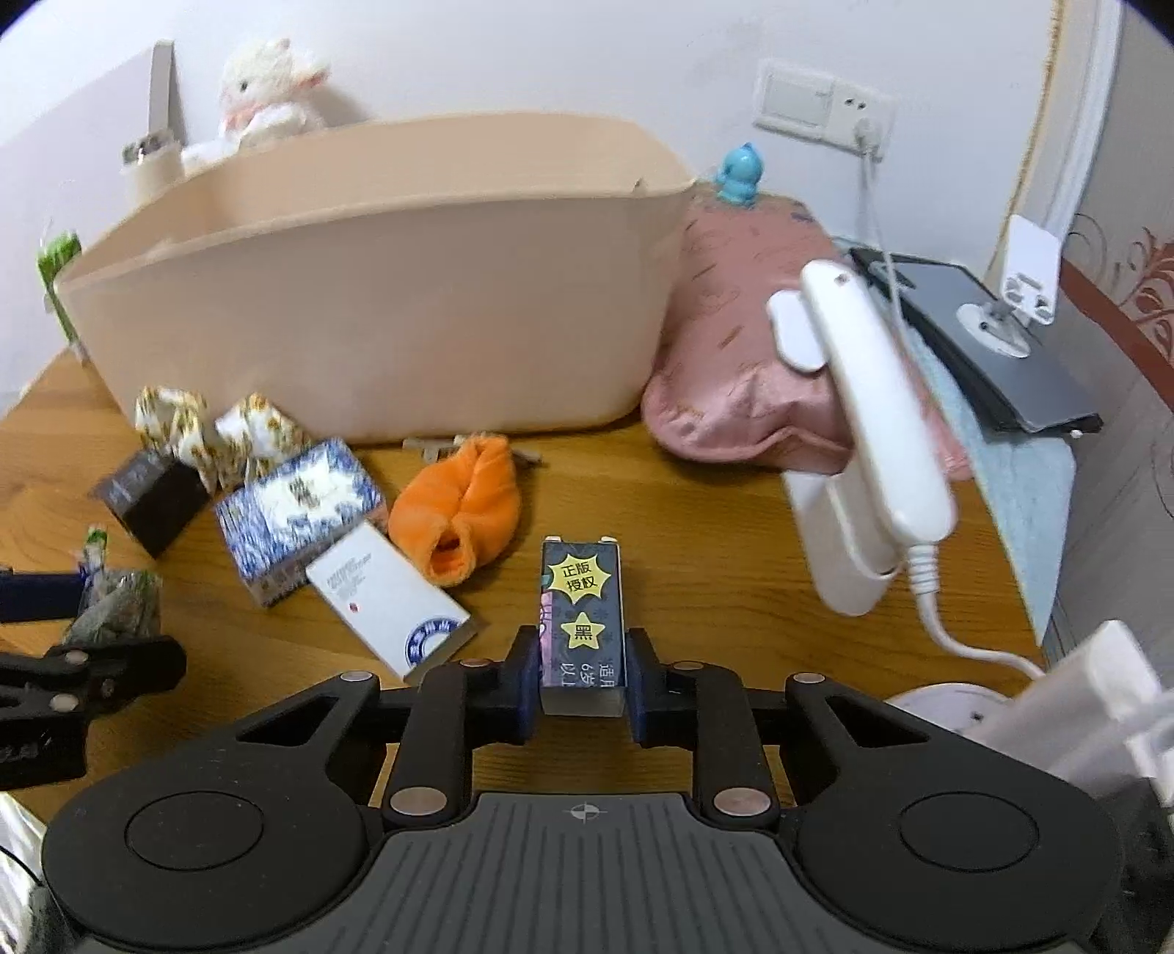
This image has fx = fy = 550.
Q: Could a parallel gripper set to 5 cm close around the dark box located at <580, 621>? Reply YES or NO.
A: YES
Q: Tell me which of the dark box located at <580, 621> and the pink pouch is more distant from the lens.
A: the pink pouch
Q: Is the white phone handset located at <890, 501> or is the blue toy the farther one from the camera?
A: the blue toy
